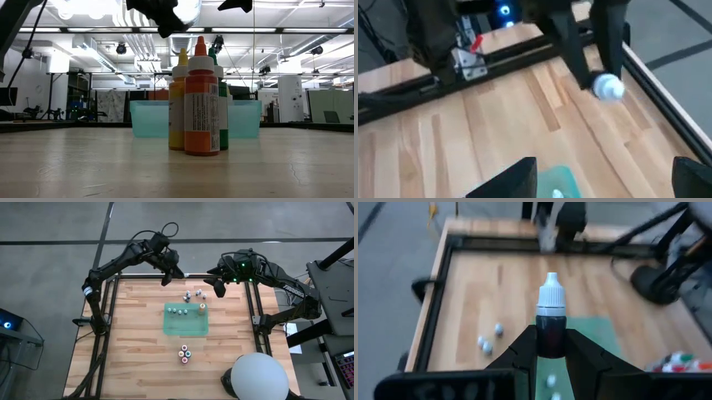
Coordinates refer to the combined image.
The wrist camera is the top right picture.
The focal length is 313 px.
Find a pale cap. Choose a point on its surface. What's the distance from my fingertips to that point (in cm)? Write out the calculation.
Where the fingertips would meet: pixel (611, 173), depth: about 10.9 cm
Pale cap: pixel (608, 87), depth: about 19.5 cm
Ahead = object depth - fingertip depth = 19.5 - 10.9 = 8.6 cm
Right of the fingertips: about 0.7 cm
Down from the fingertips: about -3.9 cm
Total distance = sqrt(ahead^2 + right^2 + down^2) = sqrt(8.6^2 + 0.7^2 + (-3.9)^2) = 9.5 cm
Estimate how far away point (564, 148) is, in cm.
56.8
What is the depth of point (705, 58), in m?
1.945
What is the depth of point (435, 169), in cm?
56.8
